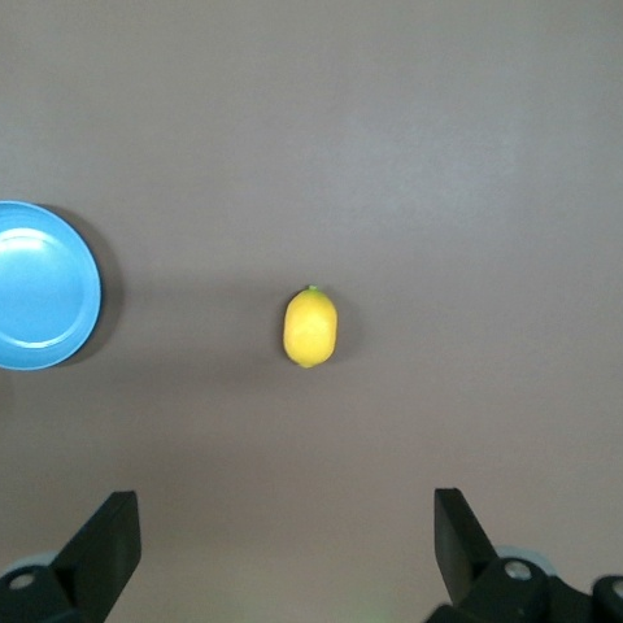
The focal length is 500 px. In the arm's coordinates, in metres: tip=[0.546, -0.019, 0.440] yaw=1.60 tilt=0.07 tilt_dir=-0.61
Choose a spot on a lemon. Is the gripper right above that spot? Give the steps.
Lemon: at (310, 323)
Where the gripper would land: (321, 308)
Error right in the image ~ -0.011 m
Error up in the image ~ -0.015 m
Image right, in the arm's axes = (cos(yaw), sin(yaw)) = (cos(1.60), sin(1.60)) = (-0.029, 1.000)
Image up, in the arm's axes = (-sin(yaw), cos(yaw)) = (-1.000, -0.029)
Move = error right * image right + error up * image up = -0.011 * (-0.029, 1.000) + (-0.015) * (-1.000, -0.029) = (0.015, -0.011) m
New position = tip + move = (0.546, -0.019) + (0.015, -0.011) = (0.561, -0.030) m
Length of the move = sqrt(0.015**2 + (-0.011)**2) = 0.019 m
Lined up (within 0.02 m)? 0.019 < 0.02, so yes
